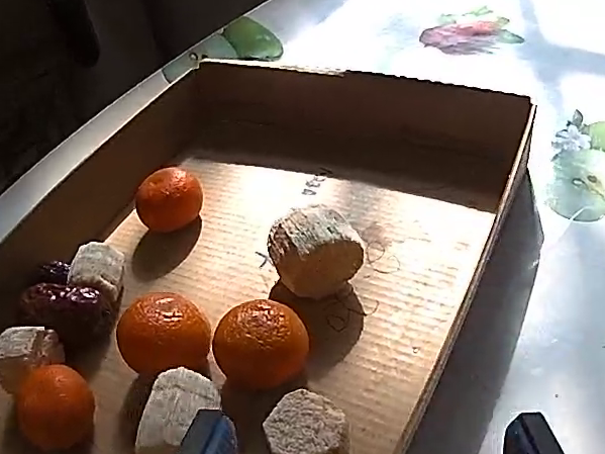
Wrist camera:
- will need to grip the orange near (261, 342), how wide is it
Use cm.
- 3.3 cm
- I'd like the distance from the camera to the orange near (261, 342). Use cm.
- 20.6 cm
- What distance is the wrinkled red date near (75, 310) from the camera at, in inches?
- 9.2 in
